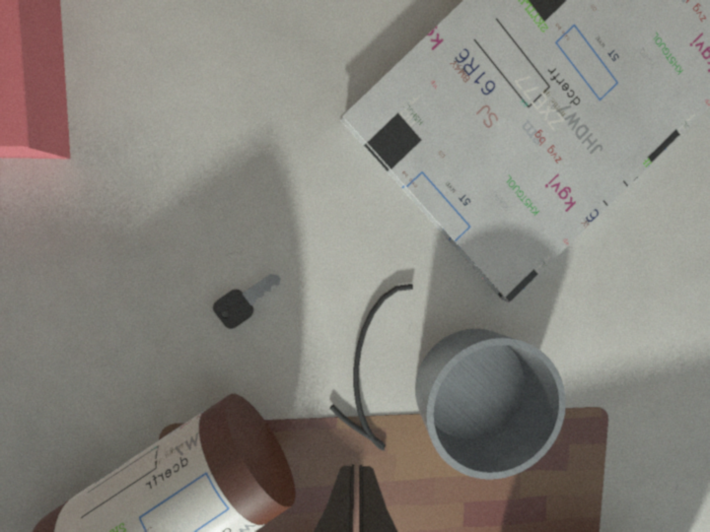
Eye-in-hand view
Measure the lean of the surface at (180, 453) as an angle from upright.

34 degrees

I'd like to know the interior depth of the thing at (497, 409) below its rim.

3.2 cm

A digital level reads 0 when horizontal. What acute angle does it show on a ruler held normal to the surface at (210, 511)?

88 degrees

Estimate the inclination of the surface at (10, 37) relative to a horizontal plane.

0 degrees

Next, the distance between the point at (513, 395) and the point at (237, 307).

17.6 cm

